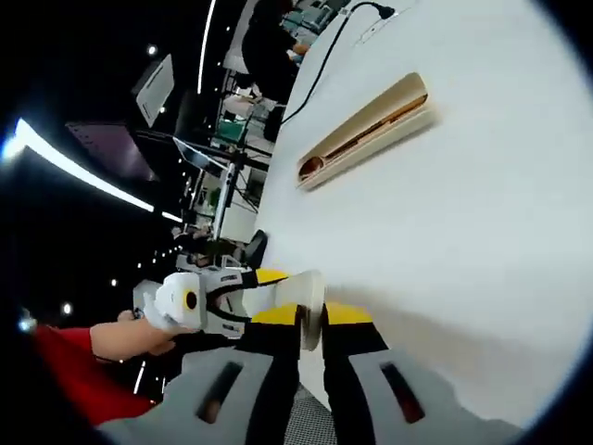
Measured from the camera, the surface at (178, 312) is 6.8 in away.
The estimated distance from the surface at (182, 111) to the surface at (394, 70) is 84.4 in.
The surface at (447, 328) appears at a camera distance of 3.4 in.
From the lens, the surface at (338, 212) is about 9.0 in away.
